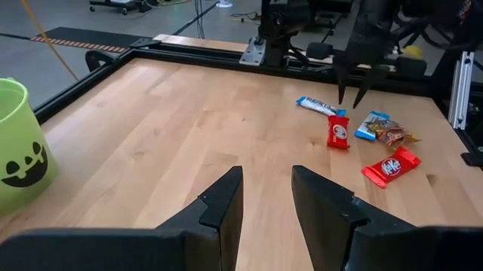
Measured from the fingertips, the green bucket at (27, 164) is 32cm away.
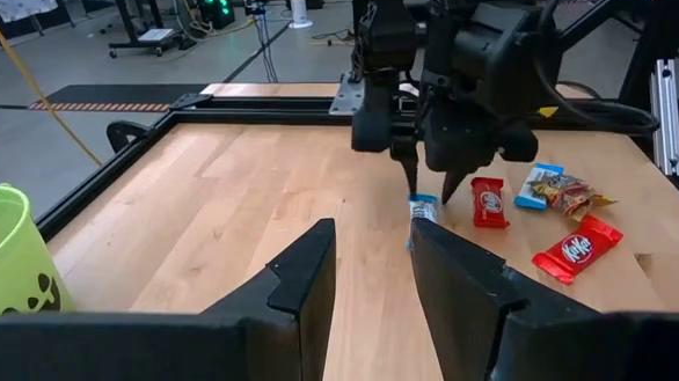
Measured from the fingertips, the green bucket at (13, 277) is 31cm away.
